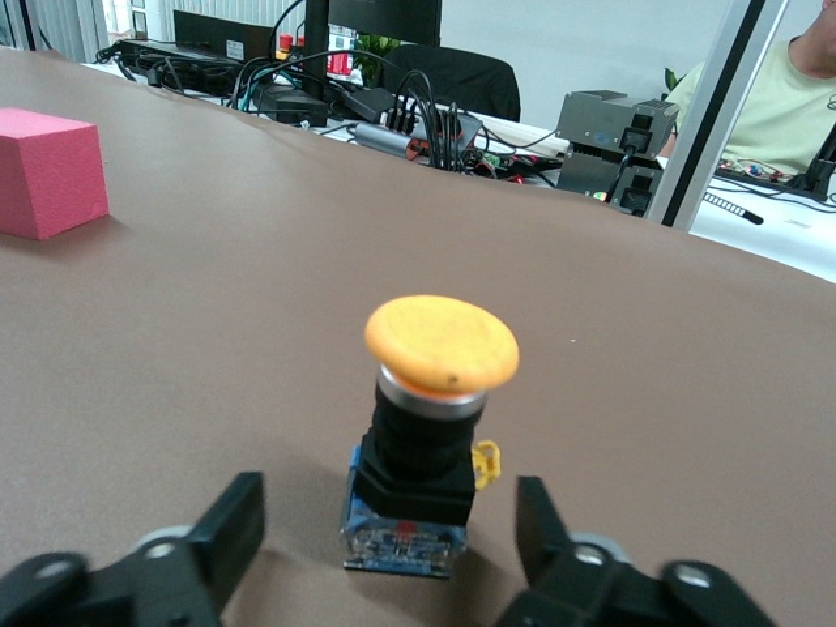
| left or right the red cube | left |
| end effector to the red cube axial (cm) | 14.2 |
